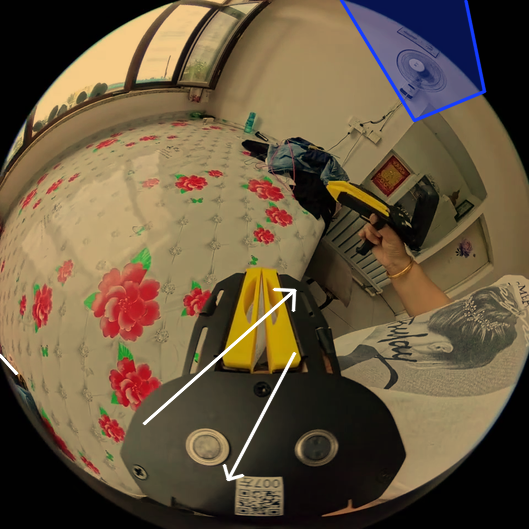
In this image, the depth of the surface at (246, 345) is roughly 0.068m.
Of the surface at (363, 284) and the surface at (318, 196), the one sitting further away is the surface at (363, 284).
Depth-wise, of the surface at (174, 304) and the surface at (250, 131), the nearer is the surface at (174, 304).
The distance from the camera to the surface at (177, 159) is 0.628m.
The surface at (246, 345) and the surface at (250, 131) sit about 1.941m from each other.
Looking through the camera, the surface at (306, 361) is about 0.061m away.
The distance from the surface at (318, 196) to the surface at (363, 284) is 1.612m.
